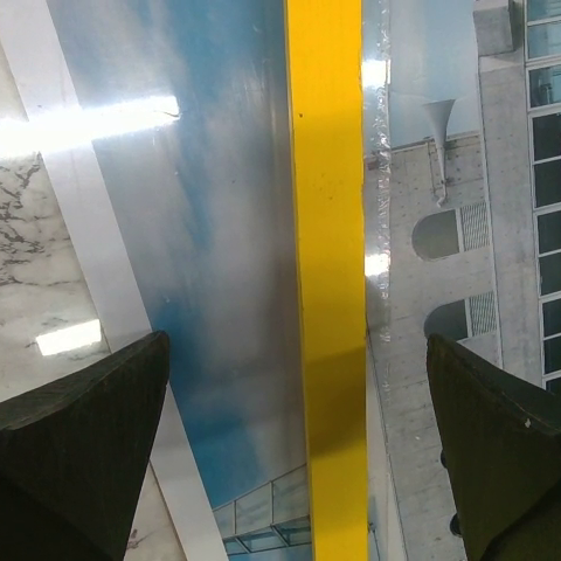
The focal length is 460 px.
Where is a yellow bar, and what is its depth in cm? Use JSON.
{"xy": [323, 28], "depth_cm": 12.4}
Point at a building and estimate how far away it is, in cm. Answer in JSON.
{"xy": [539, 265], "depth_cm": 18.1}
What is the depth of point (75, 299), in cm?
15.1
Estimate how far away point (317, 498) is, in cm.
16.1
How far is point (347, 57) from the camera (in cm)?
12.7
